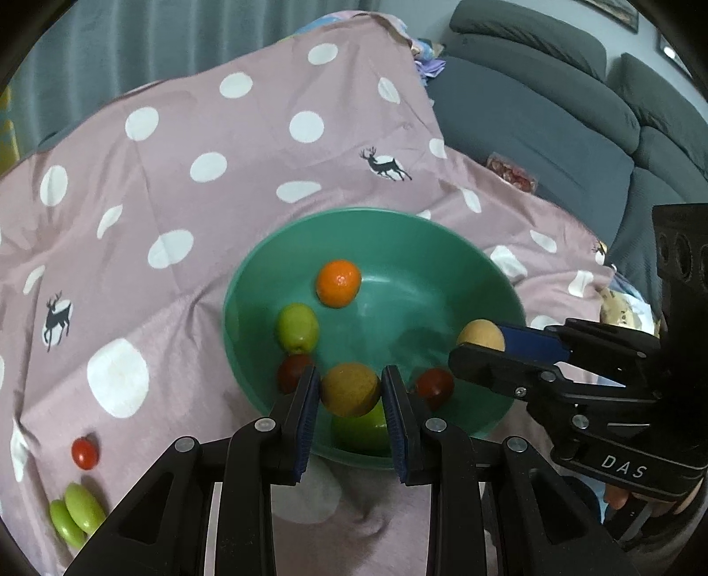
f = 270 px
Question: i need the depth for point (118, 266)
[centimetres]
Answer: approx. 25.7 centimetres

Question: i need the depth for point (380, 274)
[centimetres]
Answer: approx. 27.0 centimetres

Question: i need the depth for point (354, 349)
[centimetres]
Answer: approx. 23.2 centimetres

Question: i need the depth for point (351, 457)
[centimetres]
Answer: approx. 10.9 centimetres

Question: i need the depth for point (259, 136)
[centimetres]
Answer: approx. 42.3 centimetres

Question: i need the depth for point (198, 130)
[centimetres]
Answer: approx. 37.0 centimetres

